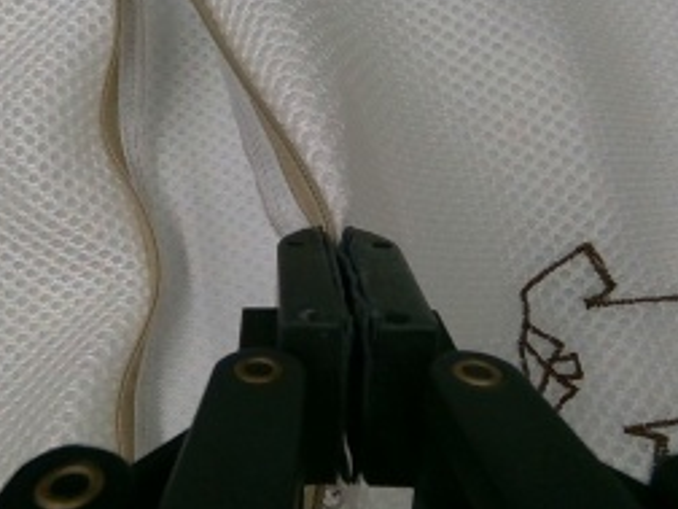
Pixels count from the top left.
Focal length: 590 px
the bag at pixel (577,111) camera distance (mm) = 184
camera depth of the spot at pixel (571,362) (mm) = 171
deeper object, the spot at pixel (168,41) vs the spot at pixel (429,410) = spot at pixel (168,41)
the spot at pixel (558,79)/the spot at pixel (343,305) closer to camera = spot at pixel (343,305)
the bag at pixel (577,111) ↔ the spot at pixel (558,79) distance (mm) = 12
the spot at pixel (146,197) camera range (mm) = 174
